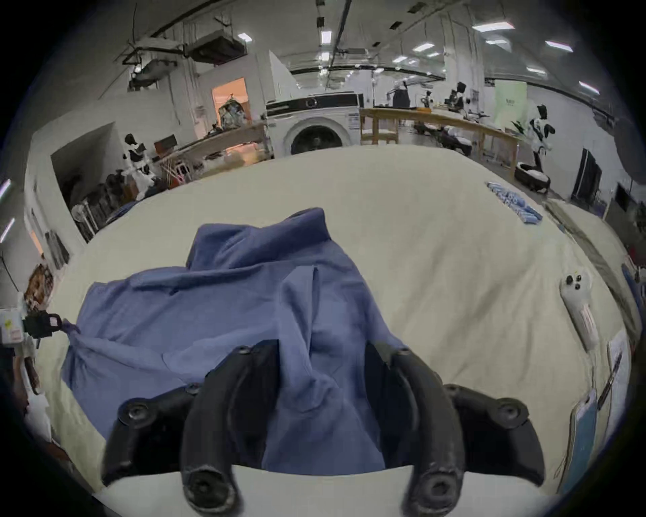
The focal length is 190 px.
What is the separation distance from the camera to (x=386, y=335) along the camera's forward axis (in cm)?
13.9

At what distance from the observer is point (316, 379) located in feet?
0.348

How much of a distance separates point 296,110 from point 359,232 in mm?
1134

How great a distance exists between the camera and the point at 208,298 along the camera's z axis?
208mm

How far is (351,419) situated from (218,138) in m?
1.580

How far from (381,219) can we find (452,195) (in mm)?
210

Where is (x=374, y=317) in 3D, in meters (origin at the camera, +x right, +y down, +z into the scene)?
(0.045, 0.051, 0.158)

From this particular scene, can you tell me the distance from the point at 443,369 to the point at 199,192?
0.777 meters

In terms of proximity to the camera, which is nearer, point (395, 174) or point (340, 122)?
point (395, 174)

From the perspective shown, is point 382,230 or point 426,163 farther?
point 426,163

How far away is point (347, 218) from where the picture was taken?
1.012ft

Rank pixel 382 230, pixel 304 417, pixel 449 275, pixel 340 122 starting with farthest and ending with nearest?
pixel 340 122, pixel 382 230, pixel 449 275, pixel 304 417

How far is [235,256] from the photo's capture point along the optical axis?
0.221m

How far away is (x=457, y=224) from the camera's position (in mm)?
266

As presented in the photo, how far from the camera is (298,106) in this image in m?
0.938

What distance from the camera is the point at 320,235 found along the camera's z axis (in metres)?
0.241

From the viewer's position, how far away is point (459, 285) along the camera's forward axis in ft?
0.604

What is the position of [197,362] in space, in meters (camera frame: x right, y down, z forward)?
(-0.105, 0.087, 0.122)

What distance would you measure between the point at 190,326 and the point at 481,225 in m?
0.464

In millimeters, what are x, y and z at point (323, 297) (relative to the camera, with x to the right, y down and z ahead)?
(1, 39, 191)

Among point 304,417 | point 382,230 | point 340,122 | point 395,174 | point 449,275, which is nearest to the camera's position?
point 304,417

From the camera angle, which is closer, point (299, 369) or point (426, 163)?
point (299, 369)

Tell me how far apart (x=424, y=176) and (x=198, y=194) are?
0.717 m
